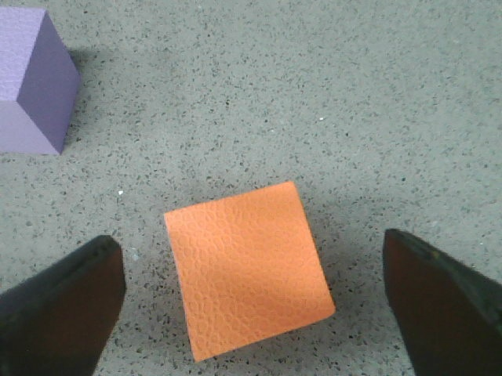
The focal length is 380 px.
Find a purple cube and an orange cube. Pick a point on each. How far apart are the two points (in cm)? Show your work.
Purple cube: pixel (31, 78), depth ~ 19.7 cm
Orange cube: pixel (247, 266), depth ~ 15.7 cm
Difference in the image plane ~ 14.0 cm
Depth difference = 19.7 - 15.7 = 4.0 cm
Total distance = sqrt(difference in the image plane**2 + depth difference**2) = sqrt(14.0**2 + 4.0**2) = 14.6 cm
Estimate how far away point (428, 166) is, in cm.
25.2
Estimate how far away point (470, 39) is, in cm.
30.2
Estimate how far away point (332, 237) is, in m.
0.228
